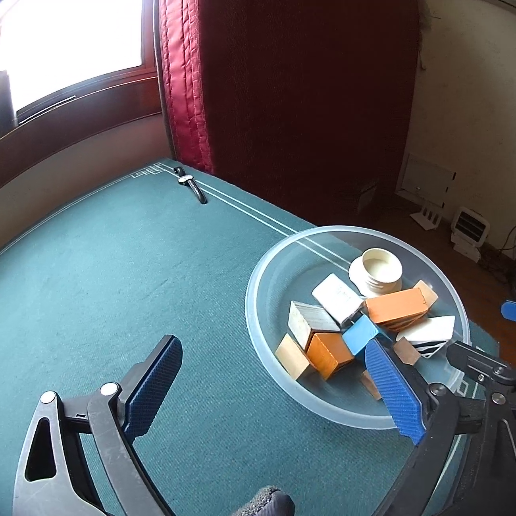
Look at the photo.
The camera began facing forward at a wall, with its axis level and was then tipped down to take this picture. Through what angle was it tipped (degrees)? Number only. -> 42
